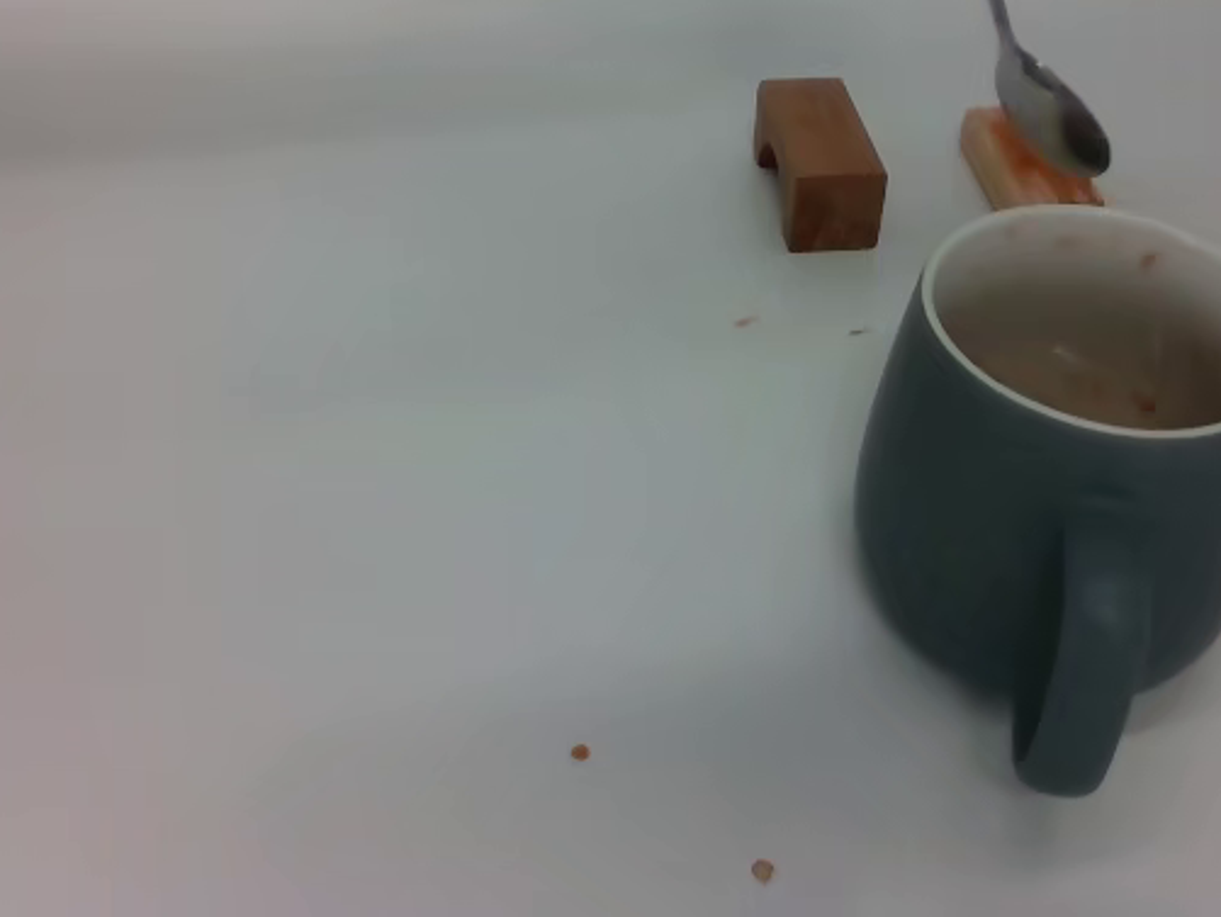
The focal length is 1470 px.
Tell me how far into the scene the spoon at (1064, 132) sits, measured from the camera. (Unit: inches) The spoon at (1064, 132) has a depth from the camera of 18.5in.
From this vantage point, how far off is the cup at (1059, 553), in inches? The distance between the lens and the cup at (1059, 553) is 11.9in.
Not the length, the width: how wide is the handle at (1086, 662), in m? A grasp on the handle at (1086, 662) requires a jaw opening of about 0.022m.
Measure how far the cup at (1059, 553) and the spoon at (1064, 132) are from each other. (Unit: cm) Measured point to point, the cup at (1059, 553) and the spoon at (1064, 132) are 20.4cm apart.
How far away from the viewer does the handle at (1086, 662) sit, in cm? The range from the camera to the handle at (1086, 662) is 28.4cm.
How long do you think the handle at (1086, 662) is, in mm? Judging from the image, the handle at (1086, 662) is about 54mm long.
